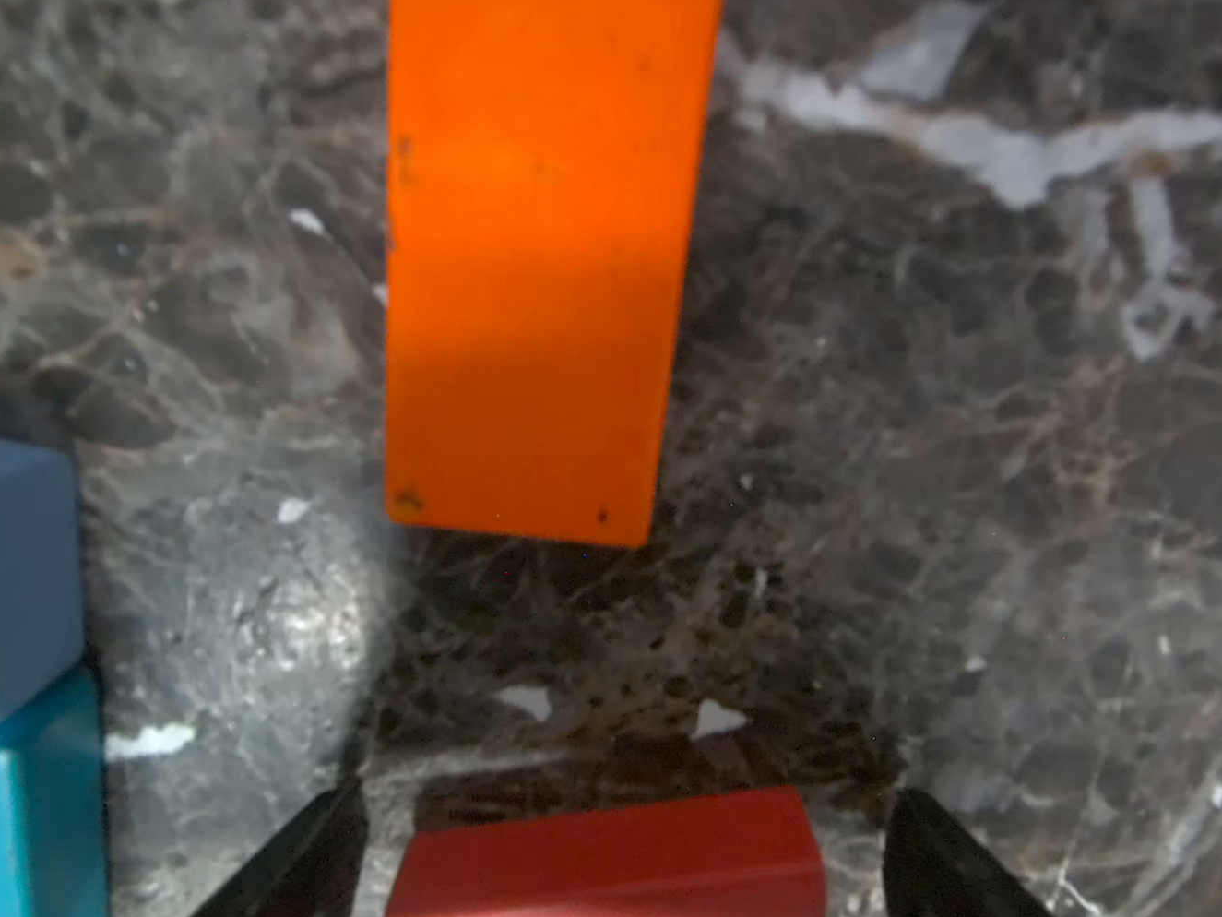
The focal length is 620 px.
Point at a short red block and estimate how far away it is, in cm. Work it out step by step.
Position in the image: (670, 899)
Edge pixels: (392, 894), (824, 894)
Apparent size = 824 - 392 = 432 px
Physical size ~ 5.7 cm
Depth = focal length * physical size / apparent size = 620 * 5.7 / 432 = 8.2 cm
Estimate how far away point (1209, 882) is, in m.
0.103
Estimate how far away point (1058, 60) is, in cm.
6.9
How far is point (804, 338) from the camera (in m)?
0.077
